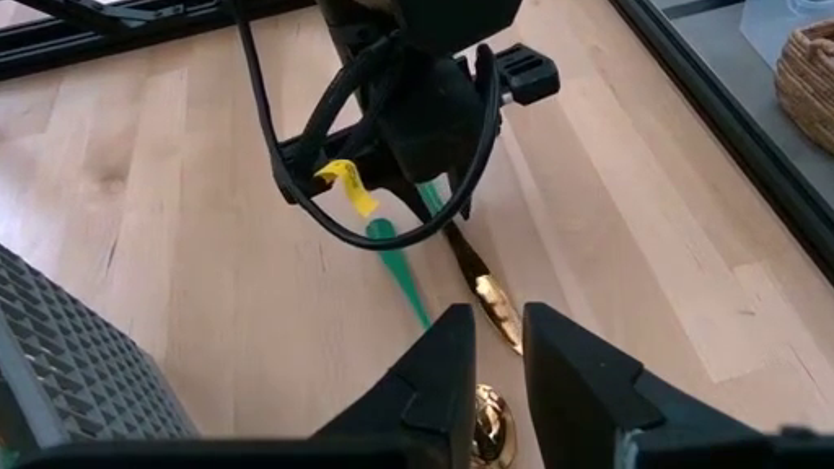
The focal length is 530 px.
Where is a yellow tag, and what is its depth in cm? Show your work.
Pixel: (342, 170)
Endpoints: (328, 163), (376, 206)
Apparent size = √((376 − 328)² + (206 − 163)²) = 64 px
True size ≈ 3.8 cm
Depth = focal length × true size ÷ apparent size = 530 × 3.8 ÷ 64 = 31.5 cm
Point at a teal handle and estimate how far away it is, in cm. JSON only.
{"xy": [401, 267], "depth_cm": 37.5}
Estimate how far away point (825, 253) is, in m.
0.33
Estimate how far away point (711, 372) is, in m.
0.31
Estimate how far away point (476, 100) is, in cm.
26.5
